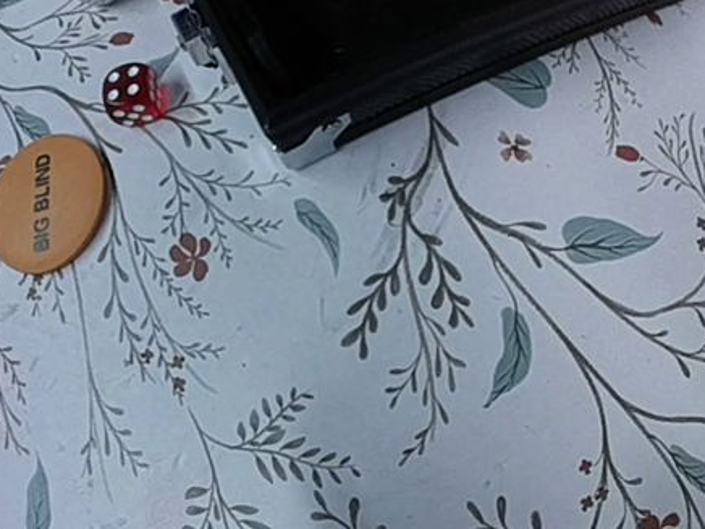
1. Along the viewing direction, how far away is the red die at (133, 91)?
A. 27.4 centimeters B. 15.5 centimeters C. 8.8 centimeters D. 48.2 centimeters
B. 15.5 centimeters
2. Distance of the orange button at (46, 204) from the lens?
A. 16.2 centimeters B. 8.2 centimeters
A. 16.2 centimeters
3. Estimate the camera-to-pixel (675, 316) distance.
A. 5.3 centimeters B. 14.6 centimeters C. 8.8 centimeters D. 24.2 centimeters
B. 14.6 centimeters
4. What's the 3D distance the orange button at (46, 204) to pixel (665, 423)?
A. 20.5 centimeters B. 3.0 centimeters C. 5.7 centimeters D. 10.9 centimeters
A. 20.5 centimeters
